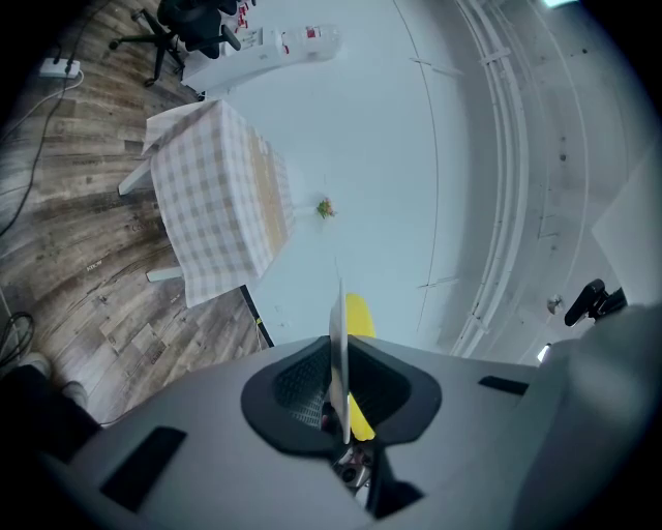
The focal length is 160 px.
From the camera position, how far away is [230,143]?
367mm

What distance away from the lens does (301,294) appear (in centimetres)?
164.6

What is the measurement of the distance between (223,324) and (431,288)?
7.631 ft

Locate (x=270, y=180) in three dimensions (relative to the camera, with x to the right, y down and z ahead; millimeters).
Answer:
(-349, -441, 755)

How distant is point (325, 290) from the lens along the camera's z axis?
5.402 ft

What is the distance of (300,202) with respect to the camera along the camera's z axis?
1.28 meters

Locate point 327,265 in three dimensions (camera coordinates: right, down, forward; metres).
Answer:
(-0.074, 0.036, 1.535)

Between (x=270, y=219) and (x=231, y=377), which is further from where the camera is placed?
(x=270, y=219)

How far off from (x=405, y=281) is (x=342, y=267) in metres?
0.77

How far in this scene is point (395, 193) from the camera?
4.299 ft

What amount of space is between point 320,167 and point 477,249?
2162mm

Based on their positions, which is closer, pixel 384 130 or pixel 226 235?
pixel 226 235

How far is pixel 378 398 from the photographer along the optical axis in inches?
2.63

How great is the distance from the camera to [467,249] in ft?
5.35

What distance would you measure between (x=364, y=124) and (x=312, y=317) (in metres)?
2.03

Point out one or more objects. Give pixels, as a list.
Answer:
- plate [339,331]
- corn [359,314]

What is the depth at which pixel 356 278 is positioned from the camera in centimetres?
162.5

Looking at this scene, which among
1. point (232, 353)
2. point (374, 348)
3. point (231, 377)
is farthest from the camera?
point (232, 353)
